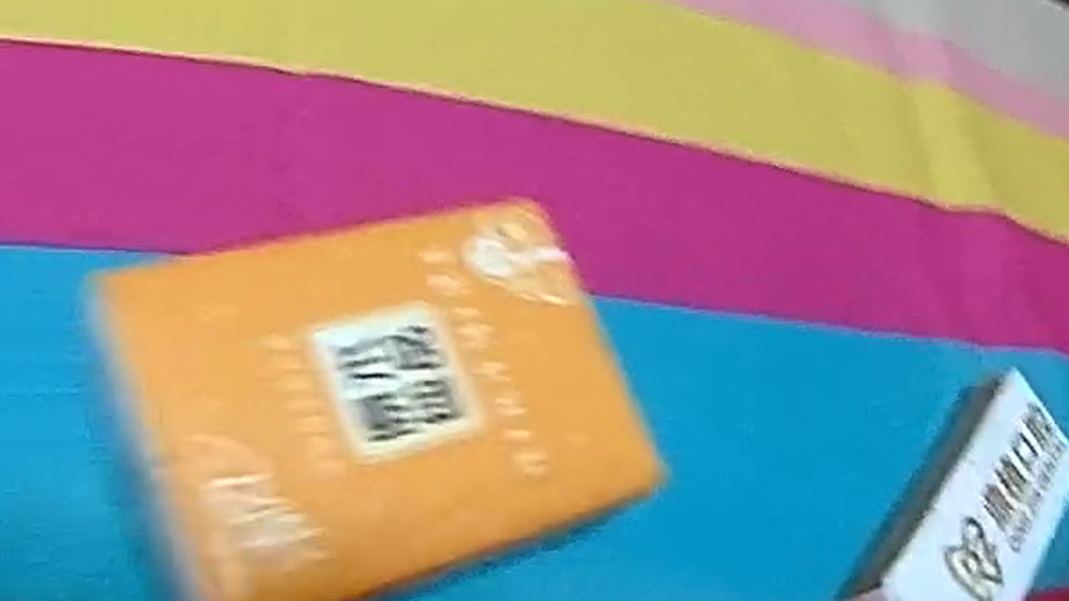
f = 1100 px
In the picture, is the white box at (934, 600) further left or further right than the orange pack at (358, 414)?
Right.
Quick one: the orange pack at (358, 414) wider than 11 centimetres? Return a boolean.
False
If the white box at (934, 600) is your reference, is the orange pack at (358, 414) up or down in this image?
Up.
